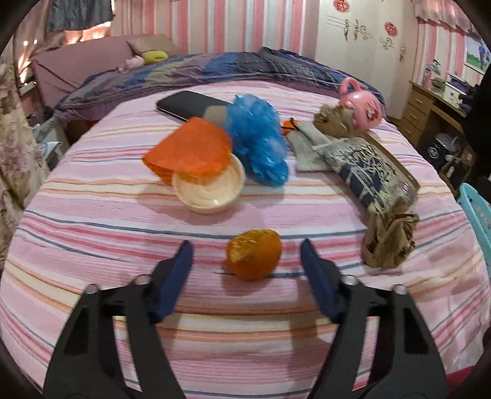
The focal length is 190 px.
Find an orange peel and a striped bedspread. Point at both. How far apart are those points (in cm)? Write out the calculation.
Orange peel: at (254, 254), depth ≈ 10.1 cm
Striped bedspread: at (245, 338), depth ≈ 8.7 cm
Offset across the image ≈ 5.0 cm
Depth offset = 10.1 - 8.7 = 1.4 cm
Distance = sqrt(offset across the image^2 + depth offset^2) = sqrt(5.0^2 + 1.4^2) = 5.2 cm
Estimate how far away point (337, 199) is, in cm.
16.8
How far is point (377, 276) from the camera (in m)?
0.111
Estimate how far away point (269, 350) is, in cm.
8.1
